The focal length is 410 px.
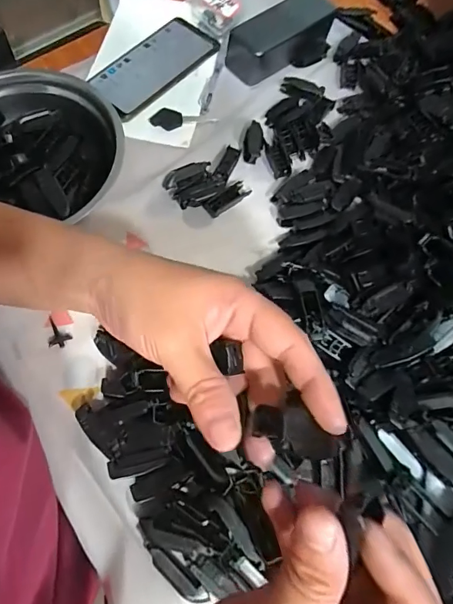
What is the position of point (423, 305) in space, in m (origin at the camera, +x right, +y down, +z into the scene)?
(0.153, -0.002, 0.368)

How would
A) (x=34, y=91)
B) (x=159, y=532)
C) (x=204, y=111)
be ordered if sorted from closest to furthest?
1. (x=159, y=532)
2. (x=34, y=91)
3. (x=204, y=111)

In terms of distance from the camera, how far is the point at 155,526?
32.8cm

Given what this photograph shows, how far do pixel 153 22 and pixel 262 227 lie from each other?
303mm

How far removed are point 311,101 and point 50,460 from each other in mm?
453

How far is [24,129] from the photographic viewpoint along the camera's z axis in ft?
1.29

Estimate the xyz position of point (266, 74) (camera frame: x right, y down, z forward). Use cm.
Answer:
(4.5, -27.5, 47.6)

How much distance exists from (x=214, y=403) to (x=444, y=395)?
0.24 m

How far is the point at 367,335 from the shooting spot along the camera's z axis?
0.36 meters

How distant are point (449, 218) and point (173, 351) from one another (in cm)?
31.6

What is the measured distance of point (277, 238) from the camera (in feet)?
1.41

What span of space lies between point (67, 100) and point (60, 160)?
75 mm

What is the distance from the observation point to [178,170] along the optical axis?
42.0 cm

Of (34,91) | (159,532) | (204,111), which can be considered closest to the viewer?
(159,532)

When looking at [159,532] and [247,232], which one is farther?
[247,232]

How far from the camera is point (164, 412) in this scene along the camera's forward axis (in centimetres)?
33.2

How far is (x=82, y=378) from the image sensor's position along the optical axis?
360 millimetres

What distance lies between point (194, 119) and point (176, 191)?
4.02 inches

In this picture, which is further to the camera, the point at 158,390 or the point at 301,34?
the point at 301,34

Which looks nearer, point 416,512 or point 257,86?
point 416,512

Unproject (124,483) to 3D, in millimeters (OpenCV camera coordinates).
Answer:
(-87, 144, 344)

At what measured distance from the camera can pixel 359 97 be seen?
478 mm

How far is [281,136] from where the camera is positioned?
1.475 feet
